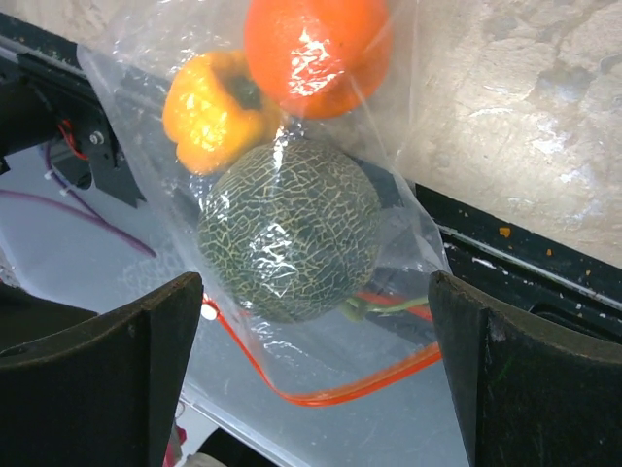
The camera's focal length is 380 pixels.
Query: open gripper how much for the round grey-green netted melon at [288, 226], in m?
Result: The real-world width of the round grey-green netted melon at [288, 226] is close to 0.110 m.
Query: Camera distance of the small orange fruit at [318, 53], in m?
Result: The small orange fruit at [318, 53] has a depth from the camera of 0.174 m.
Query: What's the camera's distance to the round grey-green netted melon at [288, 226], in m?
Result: In camera coordinates, the round grey-green netted melon at [288, 226] has a depth of 0.209 m.
